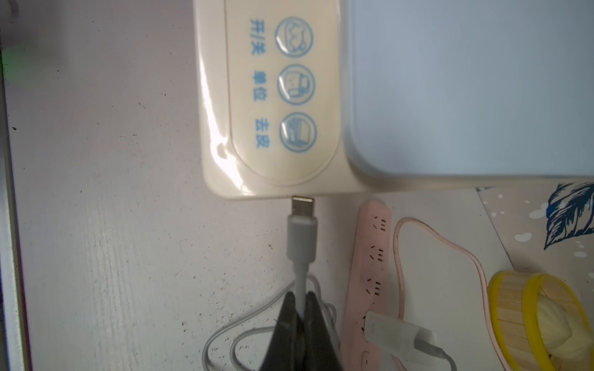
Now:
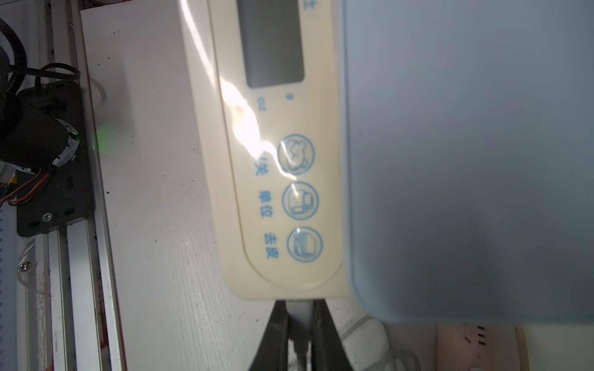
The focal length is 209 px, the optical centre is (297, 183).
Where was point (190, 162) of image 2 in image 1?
[133, 116]
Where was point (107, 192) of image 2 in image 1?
[13, 128]
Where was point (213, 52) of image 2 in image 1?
out of view
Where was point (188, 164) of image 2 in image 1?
[131, 117]
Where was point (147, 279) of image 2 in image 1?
[65, 231]
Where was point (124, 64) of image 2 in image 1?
out of view
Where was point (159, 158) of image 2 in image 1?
[93, 103]
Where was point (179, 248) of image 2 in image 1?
[111, 202]
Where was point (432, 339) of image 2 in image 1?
[343, 295]
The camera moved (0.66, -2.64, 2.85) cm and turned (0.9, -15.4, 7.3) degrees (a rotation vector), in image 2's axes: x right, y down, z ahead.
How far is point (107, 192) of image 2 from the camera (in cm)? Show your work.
Match in image 1: (13, 128)
Lens distortion: small
Corrected for the turn = (13, 128) rotated by (-0.9, 15.4, -7.3) degrees = (130, 169)
Parallax in x = 130 - 107 = 23 px
Pixels from centre = 130 - 297 = -167 px
Depth = (focal length · move right - pixels from centre · move ahead) / parallax = (209 · 0.66 - (-167) · 2.85) / 23 = (137.94 - (-475.95)) / 23 = 613.89 / 23 = 26.7 cm
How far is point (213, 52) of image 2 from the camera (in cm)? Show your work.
Match in image 1: out of view, so can't triangulate
Estimated depth ≈ 7.2 cm
